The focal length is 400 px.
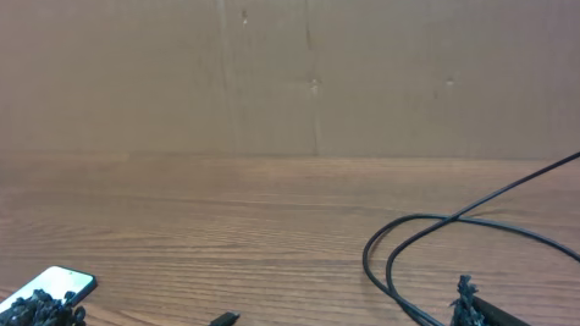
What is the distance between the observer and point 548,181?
515mm

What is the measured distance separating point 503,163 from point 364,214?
0.23 meters

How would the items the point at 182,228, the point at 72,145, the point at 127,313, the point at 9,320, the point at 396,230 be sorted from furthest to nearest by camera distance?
the point at 72,145 > the point at 182,228 > the point at 396,230 > the point at 127,313 > the point at 9,320

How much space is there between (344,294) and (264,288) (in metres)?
0.08

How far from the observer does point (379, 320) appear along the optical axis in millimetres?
334

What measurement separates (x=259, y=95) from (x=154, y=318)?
15.76 inches

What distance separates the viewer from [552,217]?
1.455 feet

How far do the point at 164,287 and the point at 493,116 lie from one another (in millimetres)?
485

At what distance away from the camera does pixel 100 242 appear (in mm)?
487

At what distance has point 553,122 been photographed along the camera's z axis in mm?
550

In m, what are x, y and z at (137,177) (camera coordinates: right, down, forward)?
(-0.261, 0.025, 0.661)

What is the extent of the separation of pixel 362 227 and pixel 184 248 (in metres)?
0.21

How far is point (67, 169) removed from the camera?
0.74m

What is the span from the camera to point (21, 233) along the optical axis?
0.53 meters

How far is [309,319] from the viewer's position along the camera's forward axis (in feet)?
1.12

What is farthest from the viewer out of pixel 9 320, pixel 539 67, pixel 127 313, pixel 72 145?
pixel 72 145

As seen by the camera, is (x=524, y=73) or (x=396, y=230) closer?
(x=396, y=230)

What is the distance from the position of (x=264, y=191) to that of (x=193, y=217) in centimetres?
10.9

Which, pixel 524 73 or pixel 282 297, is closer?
pixel 282 297

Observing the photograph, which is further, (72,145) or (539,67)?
(72,145)

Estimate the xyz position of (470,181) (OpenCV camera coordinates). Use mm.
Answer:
(236, 24, 535)

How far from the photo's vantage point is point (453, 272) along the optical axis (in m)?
0.38

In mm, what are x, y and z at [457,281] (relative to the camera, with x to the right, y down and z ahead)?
(152, 108, 368)
